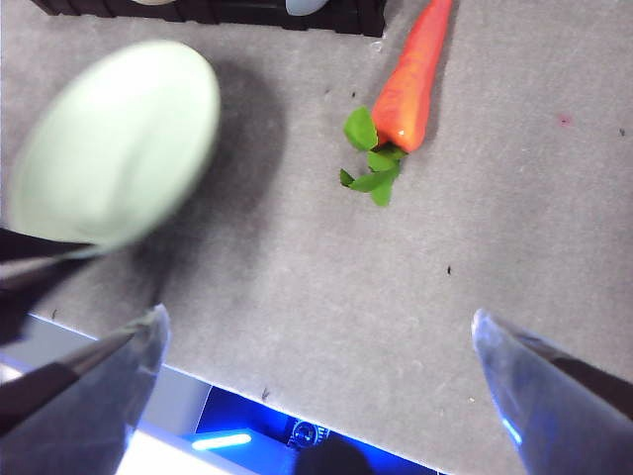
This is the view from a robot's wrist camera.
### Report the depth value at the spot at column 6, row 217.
~45.3 centimeters

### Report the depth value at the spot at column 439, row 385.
~30.1 centimeters

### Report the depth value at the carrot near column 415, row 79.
~32.4 centimeters

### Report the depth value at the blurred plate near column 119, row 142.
~40.4 centimeters

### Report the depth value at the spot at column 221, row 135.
~40.0 centimeters

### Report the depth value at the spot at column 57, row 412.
~6.6 centimeters

